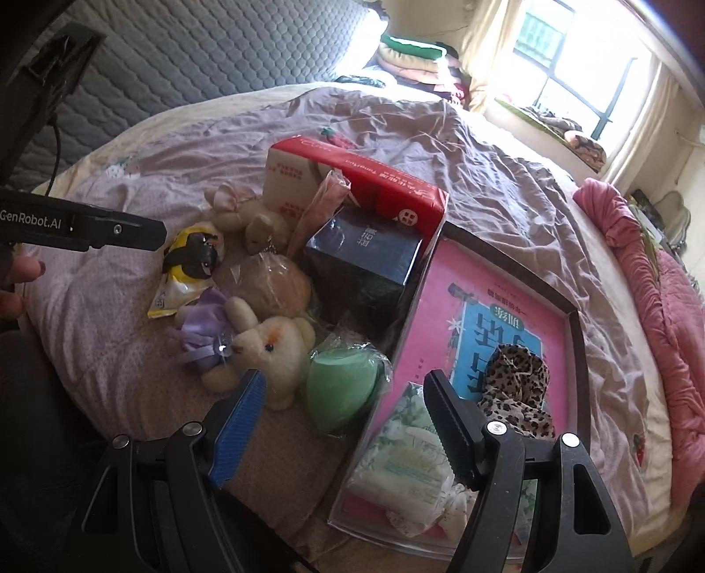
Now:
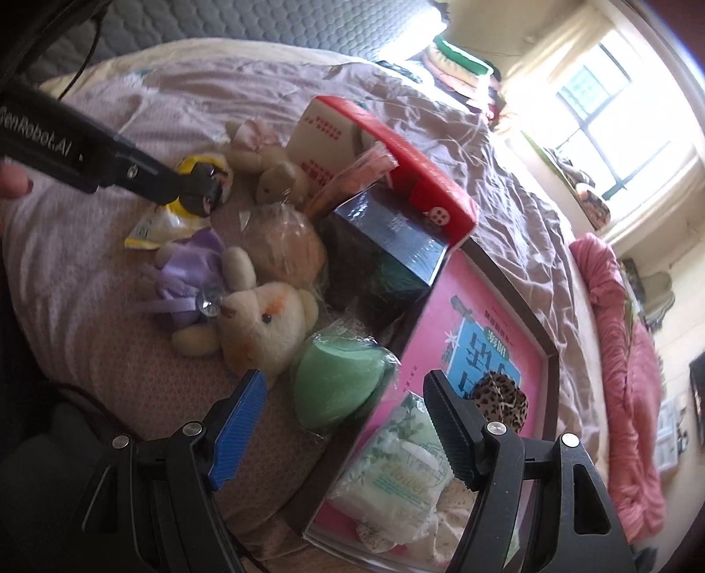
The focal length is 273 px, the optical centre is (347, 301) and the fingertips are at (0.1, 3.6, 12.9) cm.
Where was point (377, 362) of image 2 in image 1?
[366, 362]
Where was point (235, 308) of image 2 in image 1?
[242, 345]
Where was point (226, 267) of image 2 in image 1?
[230, 315]
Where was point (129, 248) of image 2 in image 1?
[153, 318]
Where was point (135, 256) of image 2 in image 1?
[159, 323]
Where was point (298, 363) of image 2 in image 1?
[306, 379]
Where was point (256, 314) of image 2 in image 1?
[259, 346]
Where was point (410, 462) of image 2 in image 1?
[415, 444]
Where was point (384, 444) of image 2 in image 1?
[389, 432]
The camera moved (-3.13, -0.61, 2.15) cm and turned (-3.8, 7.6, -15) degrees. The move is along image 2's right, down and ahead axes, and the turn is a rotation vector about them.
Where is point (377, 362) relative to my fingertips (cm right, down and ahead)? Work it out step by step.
Match in image 1: (366, 362)
Lens distortion: small
Without the rotation = (366, 362) rotated by (3.8, -7.6, 15) degrees = (316, 342)
Parallax in x = 316 − 377 = -61 px
Pixels from centre = 316 − 347 = -31 px
Depth = (focal length × move right − pixels from centre × move ahead) / parallax = (273 × (-3.13) − (-31) × 2.15) / (-61) = (-854.49 − (-66.65)) / (-61) = -787.84 / (-61) = 12.9 cm
Right of the camera = (x − centre x) × depth / focal length = (377 − 347) × 12.9 / 273 = 1.4 cm
Down from the camera = (y − centre y) × depth / focal length = (362 − 301) × 12.9 / 273 = 2.9 cm
Offset = (right, down, depth) − fingertips = (1.4, 2.9, 12.9) − (0.1, 3.6, 12.9) = (1.3, -0.7, 0.0) cm
Would closing now pinch that exact spot? yes
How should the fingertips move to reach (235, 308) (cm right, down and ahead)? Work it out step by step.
Match in image 1: (242, 345)
Lens distortion: small
Without the rotation = (242, 345) rotated by (3.8, -7.6, 15) degrees = (193, 294)
Parallax in x = 193 − 235 = -42 px
Pixels from centre = 193 − 347 = -154 px
Depth = (focal length × move right − pixels from centre × move ahead) / parallax = (273 × (-3.13) − (-154) × 2.15) / (-42) = (-854.49 − (-331.1)) / (-42) = -523.39 / (-42) = 12.5 cm
Right of the camera ≈ -5.4 cm
Down from the camera ≈ 0.3 cm
Offset = (right, down, depth) − fingertips = (-5.4, 0.3, 12.5) − (0.1, 3.6, 12.9) = (-5.5, -3.3, -0.4) cm
Would closing now pinch that exact spot? no
